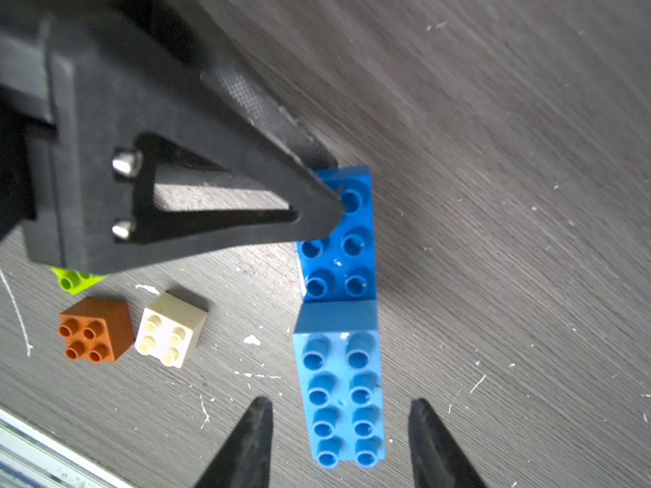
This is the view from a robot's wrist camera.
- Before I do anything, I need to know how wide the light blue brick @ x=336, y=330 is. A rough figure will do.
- about 0.03 meters
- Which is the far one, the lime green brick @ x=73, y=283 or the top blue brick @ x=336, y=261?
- the lime green brick
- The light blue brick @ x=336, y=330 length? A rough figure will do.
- about 0.06 meters
